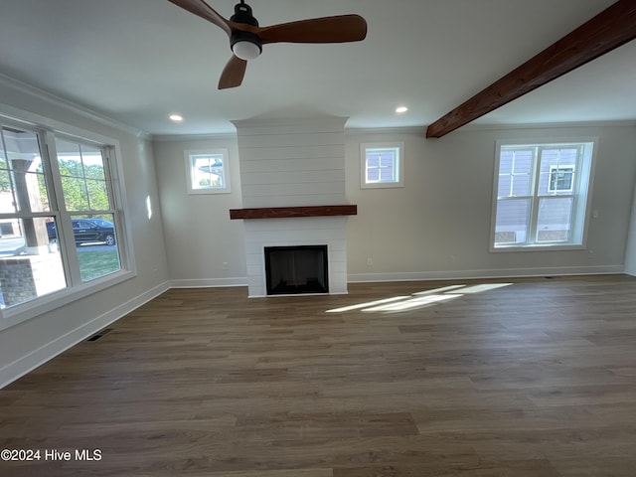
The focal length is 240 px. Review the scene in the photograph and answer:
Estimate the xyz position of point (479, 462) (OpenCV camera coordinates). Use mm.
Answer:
(853, 1184, 1266)

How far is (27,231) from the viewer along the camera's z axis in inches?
89.4

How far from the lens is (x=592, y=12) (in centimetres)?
153

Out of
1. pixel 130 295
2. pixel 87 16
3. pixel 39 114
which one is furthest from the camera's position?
pixel 130 295

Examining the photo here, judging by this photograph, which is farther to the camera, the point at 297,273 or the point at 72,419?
the point at 297,273

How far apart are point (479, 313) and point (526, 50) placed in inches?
104

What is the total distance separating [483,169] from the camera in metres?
4.02

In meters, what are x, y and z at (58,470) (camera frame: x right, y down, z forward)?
(-1.41, 1.26, 1.30)

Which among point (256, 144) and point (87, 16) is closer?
point (87, 16)

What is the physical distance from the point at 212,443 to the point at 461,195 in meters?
4.51

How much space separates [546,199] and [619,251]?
157 cm

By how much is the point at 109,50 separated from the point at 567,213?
255 inches

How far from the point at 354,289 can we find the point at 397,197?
5.66ft

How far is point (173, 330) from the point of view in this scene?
2.78 metres

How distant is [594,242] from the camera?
4.16 metres

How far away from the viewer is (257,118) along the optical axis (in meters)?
3.33

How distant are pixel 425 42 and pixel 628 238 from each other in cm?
533

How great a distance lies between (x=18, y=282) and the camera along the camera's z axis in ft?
7.17

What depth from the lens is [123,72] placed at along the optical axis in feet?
6.70

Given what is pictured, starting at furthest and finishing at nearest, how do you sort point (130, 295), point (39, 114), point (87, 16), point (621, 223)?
1. point (621, 223)
2. point (130, 295)
3. point (39, 114)
4. point (87, 16)

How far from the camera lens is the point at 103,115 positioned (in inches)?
117

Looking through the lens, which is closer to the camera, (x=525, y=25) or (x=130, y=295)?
(x=525, y=25)

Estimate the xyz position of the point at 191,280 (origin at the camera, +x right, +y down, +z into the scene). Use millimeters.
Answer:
(-2257, 752, 4266)
